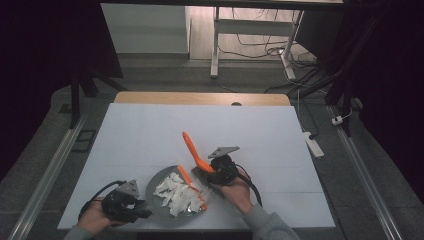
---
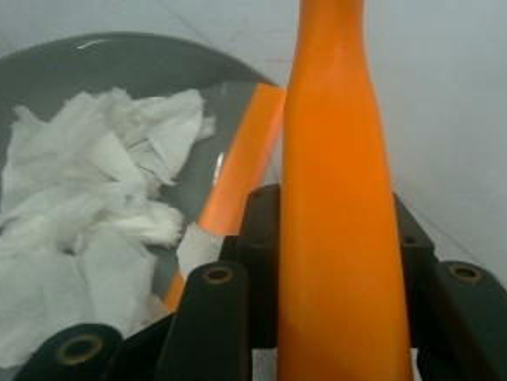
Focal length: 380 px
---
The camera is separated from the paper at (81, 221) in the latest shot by 162mm.
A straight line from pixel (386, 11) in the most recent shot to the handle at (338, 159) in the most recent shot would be 148mm long.
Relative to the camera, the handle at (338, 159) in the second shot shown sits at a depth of 84mm.
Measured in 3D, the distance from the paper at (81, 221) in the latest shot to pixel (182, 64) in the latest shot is 93mm.
